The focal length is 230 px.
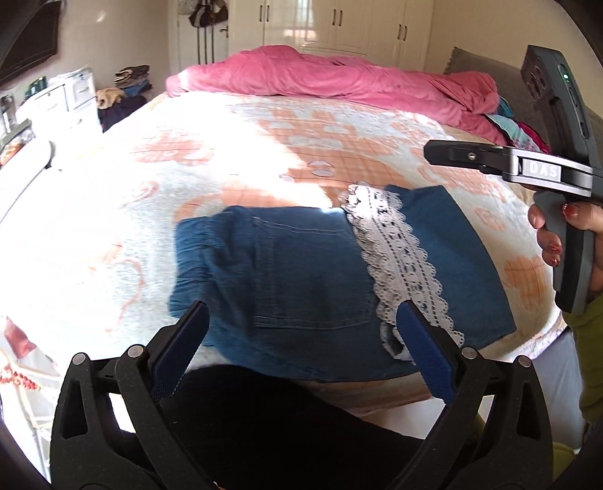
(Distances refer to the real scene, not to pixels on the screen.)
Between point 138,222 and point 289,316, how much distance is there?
0.226 metres

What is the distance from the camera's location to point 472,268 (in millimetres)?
224

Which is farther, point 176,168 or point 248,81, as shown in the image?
point 248,81

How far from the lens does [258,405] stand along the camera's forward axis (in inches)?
5.30

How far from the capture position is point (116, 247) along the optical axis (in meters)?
0.213

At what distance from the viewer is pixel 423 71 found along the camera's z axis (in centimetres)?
210.8

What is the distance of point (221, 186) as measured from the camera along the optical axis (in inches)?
12.11

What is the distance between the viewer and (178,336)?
0.245 ft

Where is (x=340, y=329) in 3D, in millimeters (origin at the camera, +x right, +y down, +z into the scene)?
(30, 70, 169)

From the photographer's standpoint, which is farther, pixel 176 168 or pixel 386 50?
pixel 386 50

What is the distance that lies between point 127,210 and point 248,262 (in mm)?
230

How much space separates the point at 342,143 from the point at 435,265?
316 mm

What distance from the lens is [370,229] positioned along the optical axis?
0.239 m

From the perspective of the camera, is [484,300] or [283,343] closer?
[283,343]

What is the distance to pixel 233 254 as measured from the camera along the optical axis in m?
0.173

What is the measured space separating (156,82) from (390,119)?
3065mm

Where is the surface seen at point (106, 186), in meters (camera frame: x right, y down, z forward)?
(-0.348, -0.094, 0.297)

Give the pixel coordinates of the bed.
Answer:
(113, 211)
